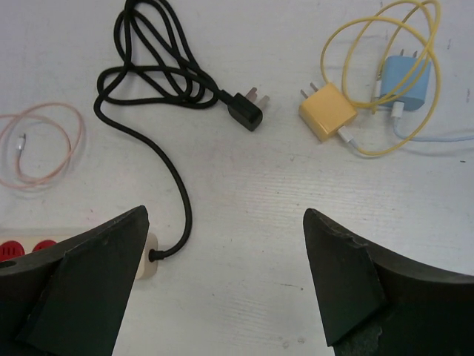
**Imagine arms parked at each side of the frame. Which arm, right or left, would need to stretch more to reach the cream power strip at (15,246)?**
right

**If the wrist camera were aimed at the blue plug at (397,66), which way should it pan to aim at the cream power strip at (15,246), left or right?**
left

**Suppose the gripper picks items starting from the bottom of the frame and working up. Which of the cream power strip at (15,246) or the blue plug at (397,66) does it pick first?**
the cream power strip

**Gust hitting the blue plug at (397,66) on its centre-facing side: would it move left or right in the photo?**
right

